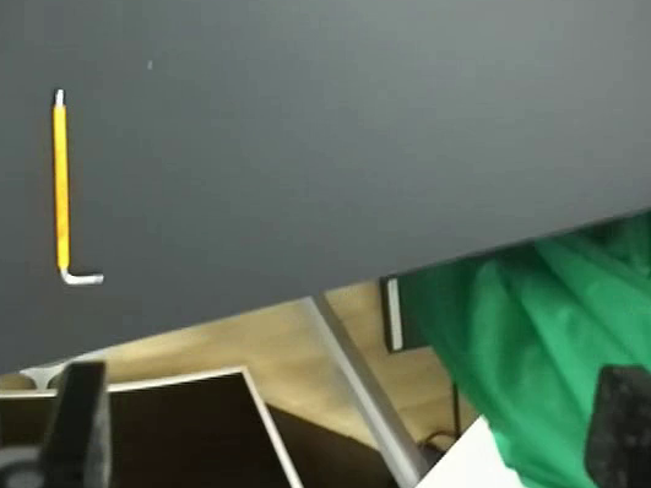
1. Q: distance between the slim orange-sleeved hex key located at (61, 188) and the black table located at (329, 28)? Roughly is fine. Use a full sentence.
The distance separating the slim orange-sleeved hex key located at (61, 188) and the black table located at (329, 28) is roughly 228 mm.
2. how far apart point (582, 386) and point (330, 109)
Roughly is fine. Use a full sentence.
The distance from point (582, 386) to point (330, 109) is 383 mm.
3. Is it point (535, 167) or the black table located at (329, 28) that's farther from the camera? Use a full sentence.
Between point (535, 167) and the black table located at (329, 28), the greater distance from the camera belongs to point (535, 167).
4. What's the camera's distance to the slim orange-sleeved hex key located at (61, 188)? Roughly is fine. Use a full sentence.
Measured from the camera, the slim orange-sleeved hex key located at (61, 188) is 655 mm away.
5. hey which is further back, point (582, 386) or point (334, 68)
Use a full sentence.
Of the two, point (582, 386) and point (334, 68), the farther is point (582, 386).
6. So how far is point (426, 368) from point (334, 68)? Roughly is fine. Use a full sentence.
The estimated distance from point (334, 68) to point (426, 368) is 1260 mm.
